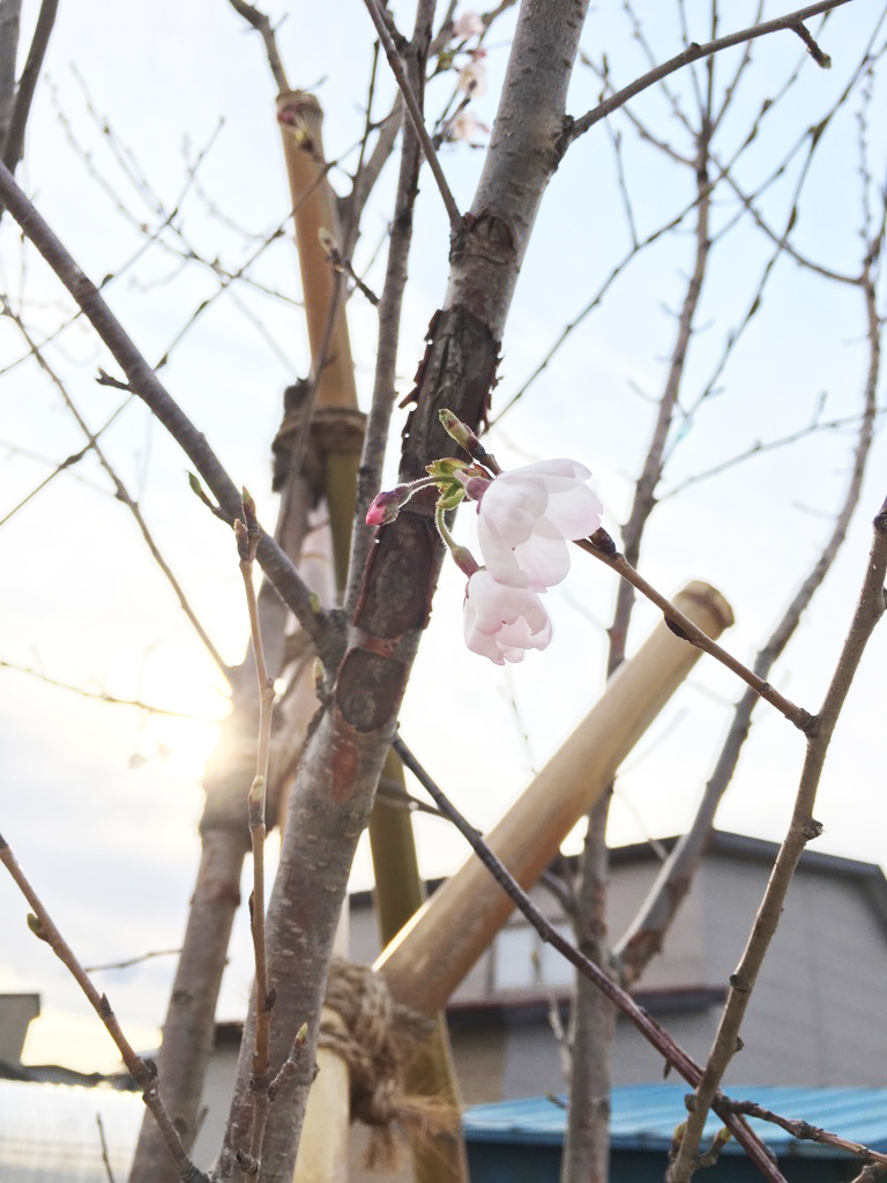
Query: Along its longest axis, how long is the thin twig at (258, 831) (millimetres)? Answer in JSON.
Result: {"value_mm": 277}
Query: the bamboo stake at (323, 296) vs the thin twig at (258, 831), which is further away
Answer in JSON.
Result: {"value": "bamboo stake"}
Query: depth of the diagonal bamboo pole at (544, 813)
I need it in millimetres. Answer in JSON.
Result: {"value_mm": 1002}
